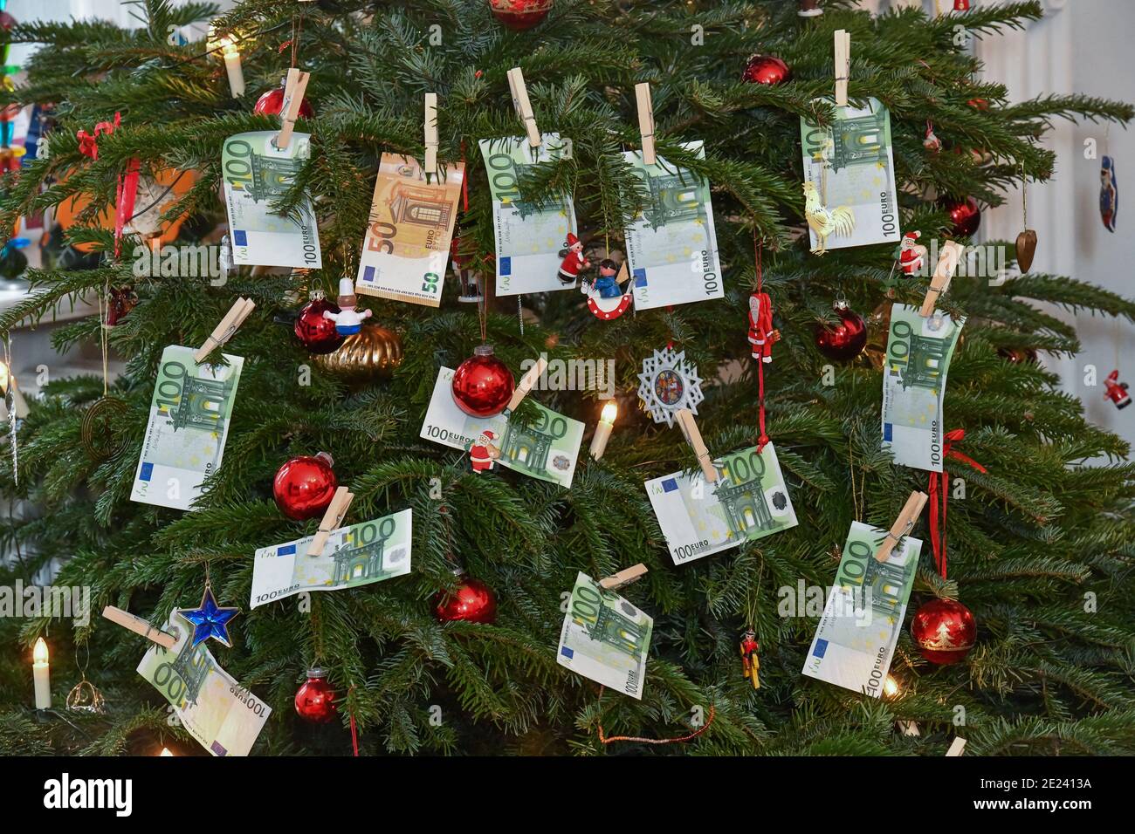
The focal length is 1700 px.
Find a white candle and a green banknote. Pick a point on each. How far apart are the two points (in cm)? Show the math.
White candle: at (41, 675), depth ≈ 160.5 cm
Green banknote: at (863, 611), depth ≈ 158.0 cm
Offset in the image plane ≈ 77.4 cm
Depth offset = 160.5 - 158.0 = 2.5 cm
Total distance = sqrt(offset in the image plane^2 + depth offset^2) = sqrt(77.4^2 + 2.5^2) = 77.4 cm
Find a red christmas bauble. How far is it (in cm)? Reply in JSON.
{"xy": [483, 384], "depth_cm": 150.5}
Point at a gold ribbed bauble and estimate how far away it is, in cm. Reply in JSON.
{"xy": [363, 355], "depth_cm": 159.5}
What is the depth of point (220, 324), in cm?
153.6
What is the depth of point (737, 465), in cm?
158.8
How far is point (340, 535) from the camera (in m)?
1.515
